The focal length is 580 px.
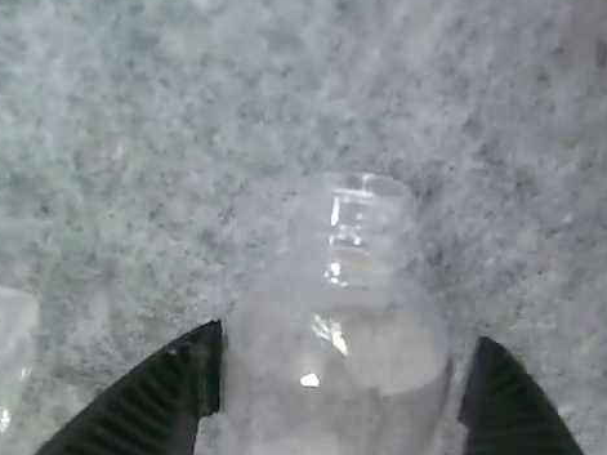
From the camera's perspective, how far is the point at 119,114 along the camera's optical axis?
0.352ft

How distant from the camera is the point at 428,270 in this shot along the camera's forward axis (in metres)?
0.13

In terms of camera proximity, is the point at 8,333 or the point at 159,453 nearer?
the point at 159,453

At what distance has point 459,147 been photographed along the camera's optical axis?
0.389 feet

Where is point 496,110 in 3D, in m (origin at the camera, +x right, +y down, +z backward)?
(0.038, -0.023, -0.117)

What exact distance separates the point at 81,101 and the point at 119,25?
0.050 feet

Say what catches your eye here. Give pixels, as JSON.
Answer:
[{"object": "uncapped clear bottle", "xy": [340, 392]}]

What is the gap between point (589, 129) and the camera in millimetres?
121

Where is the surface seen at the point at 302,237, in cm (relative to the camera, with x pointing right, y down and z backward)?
(0.0, 0.2, -11.9)

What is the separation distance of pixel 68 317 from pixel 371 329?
0.205ft

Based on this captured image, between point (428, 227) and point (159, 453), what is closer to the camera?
point (159, 453)

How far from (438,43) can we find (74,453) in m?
0.10

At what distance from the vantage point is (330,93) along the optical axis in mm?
111

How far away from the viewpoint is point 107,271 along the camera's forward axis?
0.12 meters

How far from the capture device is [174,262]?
0.12m

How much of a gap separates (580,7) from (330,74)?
0.158ft

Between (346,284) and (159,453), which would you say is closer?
(159,453)

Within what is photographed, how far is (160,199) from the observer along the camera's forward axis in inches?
4.47
